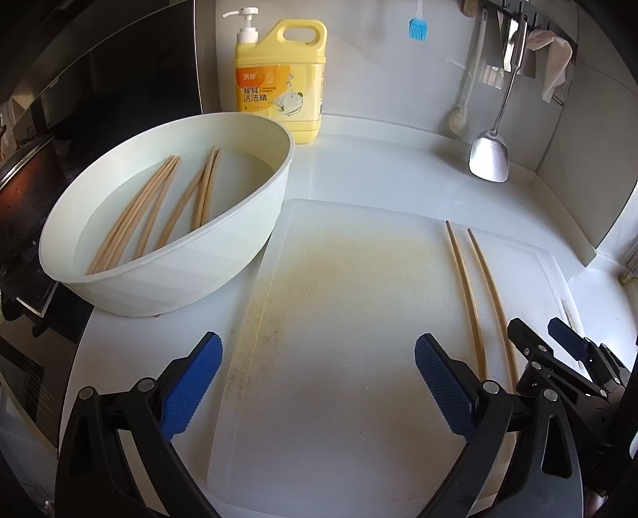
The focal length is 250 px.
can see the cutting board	true
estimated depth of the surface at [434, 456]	10.7 centimetres
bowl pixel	[223, 255]
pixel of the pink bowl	no pink bowl visible
